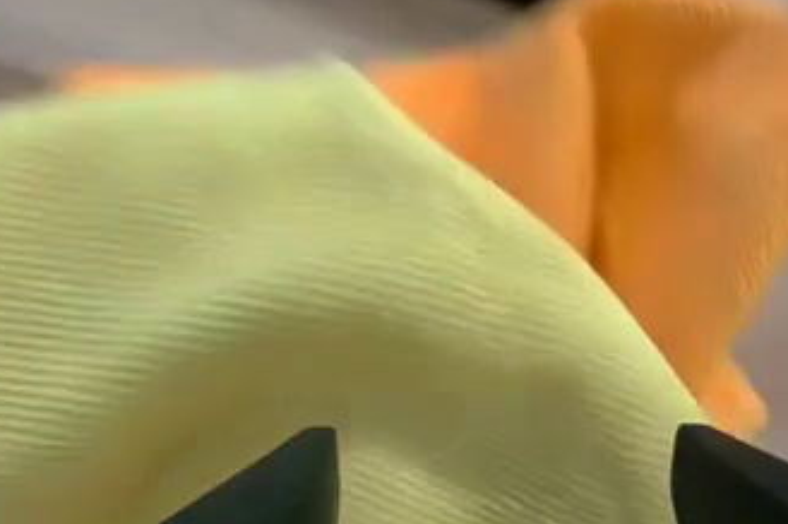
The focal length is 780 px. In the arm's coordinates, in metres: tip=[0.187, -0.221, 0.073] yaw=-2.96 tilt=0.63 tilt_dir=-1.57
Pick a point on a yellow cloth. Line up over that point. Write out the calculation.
Yellow cloth: pixel (190, 268)
Going straight down, the gripper lands at: (471, 478)
Error right in the picture ≈ -0.051 m
Error up in the picture ≈ 0.036 m
Picture right, in the arm's axes = (cos(yaw), sin(yaw)) = (cos(-2.96), sin(-2.96)) = (-0.984, -0.181)
Picture up, in the arm's axes = (-sin(yaw), cos(yaw)) = (0.181, -0.984)
Move = error right × picture right + error up × picture up = -0.051 × (-0.984, -0.181) + 0.036 × (0.181, -0.984) = (0.057, -0.026) m
Goal = tip + move = (0.187, -0.221) + (0.057, -0.026) = (0.244, -0.247) m
Distance to move = √(0.057² + (-0.026)²) = 0.063 m
Lined up before moving (within 0.02 m)? 0.063 ≥ 0.02, so no
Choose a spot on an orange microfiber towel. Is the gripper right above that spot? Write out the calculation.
Orange microfiber towel: pixel (676, 109)
Going straight down, the gripper lands at: (471, 478)
Error right in the picture ≈ 0.040 m
Error up in the picture ≈ 0.073 m
Picture right, in the arm's axes = (cos(yaw), sin(yaw)) = (cos(-2.96), sin(-2.96)) = (-0.984, -0.181)
Picture up, in the arm's axes = (-sin(yaw), cos(yaw)) = (0.181, -0.984)
Move = error right × picture right + error up × picture up = 0.040 × (-0.984, -0.181) + 0.073 × (0.181, -0.984) = (-0.026, -0.079) m
Goal = tip + move = (0.187, -0.221) + (-0.026, -0.079) = (0.161, -0.300) m
Distance to move = √((-0.026)² + (-0.079)²) = 0.083 m
Lined up (within 0.02 m)? 0.083 ≥ 0.02, so no
